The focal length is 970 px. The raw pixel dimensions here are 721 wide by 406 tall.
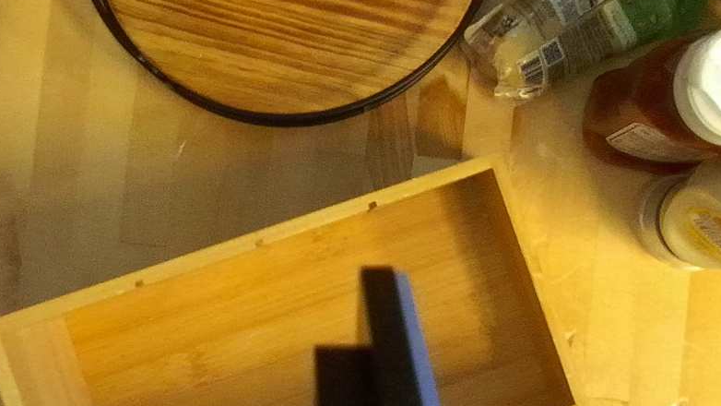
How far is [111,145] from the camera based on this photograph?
0.569m

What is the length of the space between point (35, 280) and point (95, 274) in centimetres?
3.6

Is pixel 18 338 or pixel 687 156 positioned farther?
pixel 687 156

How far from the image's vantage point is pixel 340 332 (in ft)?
1.846

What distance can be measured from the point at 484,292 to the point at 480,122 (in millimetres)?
101

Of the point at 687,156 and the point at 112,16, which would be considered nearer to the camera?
the point at 687,156

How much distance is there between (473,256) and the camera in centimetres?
56.6

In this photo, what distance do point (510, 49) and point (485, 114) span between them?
49mm

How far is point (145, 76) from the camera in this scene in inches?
22.51

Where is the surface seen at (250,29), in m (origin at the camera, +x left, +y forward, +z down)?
(0.063, 0.552, -0.099)

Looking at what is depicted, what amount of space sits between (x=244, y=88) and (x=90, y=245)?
0.131 m

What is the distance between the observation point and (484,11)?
574 millimetres

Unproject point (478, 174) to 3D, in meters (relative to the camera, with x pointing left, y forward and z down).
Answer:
(-0.065, 0.543, -0.015)

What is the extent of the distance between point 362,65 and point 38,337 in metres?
0.233

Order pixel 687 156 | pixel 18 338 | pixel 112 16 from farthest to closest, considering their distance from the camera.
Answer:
pixel 112 16
pixel 687 156
pixel 18 338

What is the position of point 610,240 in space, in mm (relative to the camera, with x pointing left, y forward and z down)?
(-146, 581, 22)

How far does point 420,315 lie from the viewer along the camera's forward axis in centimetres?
56.5

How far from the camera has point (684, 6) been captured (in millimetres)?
576

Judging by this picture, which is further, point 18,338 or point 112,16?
point 112,16

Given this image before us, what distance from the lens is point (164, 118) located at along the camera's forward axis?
22.49 inches

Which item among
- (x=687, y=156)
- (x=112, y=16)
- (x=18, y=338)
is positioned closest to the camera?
(x=18, y=338)

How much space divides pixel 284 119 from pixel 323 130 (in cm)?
3.9

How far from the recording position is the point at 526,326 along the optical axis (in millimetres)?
557
